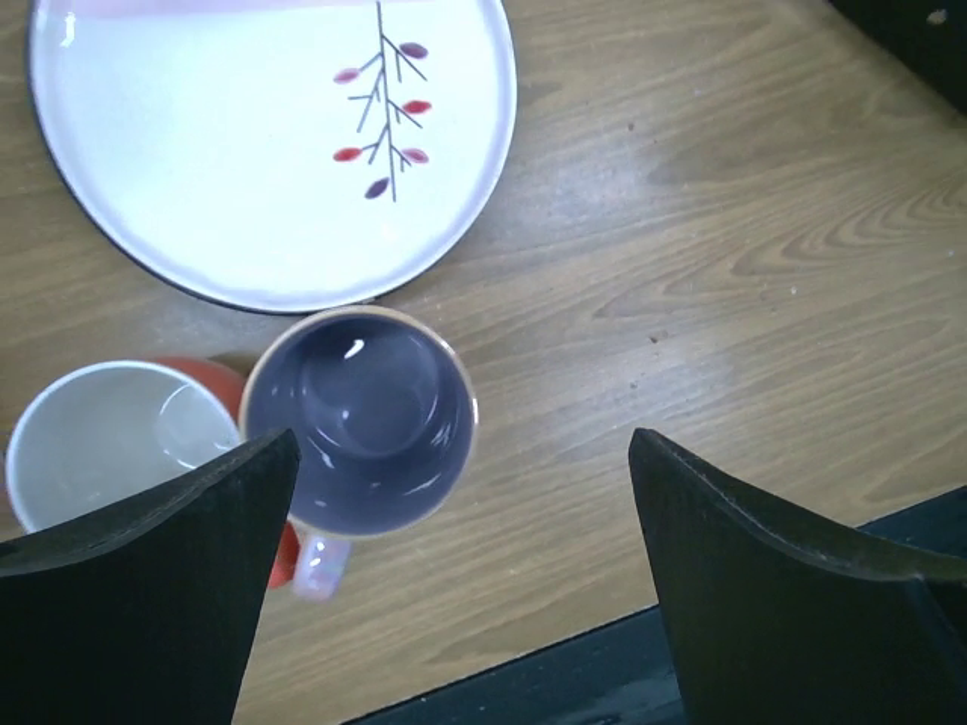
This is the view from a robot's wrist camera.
Query: Once the image is turned upside down by a half-turn rotation, is the orange mug @ (114, 446) on the right or left of the purple-inside mug @ (358, 425)?
Result: right
Query: Which way would a fan aimed from the orange mug @ (114, 446) at the purple-inside mug @ (358, 425) push the air, right or left as seen by the camera?
Result: right
Query: If this photo were printed as a transparency, would the pink-and-cream plate @ (272, 138) appear on the left or right when viewed face-up?
Result: left
